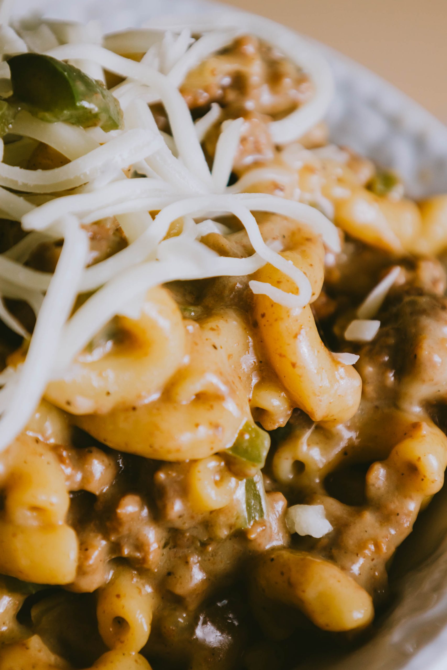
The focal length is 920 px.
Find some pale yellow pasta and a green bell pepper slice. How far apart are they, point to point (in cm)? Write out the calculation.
Pale yellow pasta: pixel (304, 340), depth: about 14.4 cm
Green bell pepper slice: pixel (60, 93), depth: about 13.7 cm
Difference in the image plane: about 5.2 cm
Depth difference = 14.4 - 13.7 = 0.7 cm
Total distance = sqrt(difference in the image plane^2 + depth difference^2) = sqrt(5.2^2 + 0.7^2) = 5.2 cm
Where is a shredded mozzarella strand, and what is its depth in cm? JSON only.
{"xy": [134, 288], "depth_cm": 12.7}
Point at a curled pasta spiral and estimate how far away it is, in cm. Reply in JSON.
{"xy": [126, 362], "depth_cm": 13.2}
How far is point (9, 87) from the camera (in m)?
0.142
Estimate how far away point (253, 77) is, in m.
0.185
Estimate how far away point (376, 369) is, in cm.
16.1
